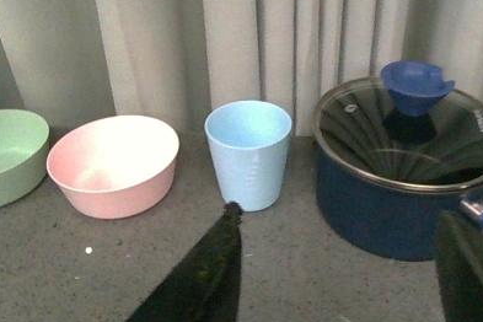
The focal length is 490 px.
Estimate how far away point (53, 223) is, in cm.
43.8
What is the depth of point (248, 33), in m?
0.478
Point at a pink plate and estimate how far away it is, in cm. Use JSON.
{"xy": [112, 167], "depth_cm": 50.4}
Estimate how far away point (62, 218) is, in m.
0.444
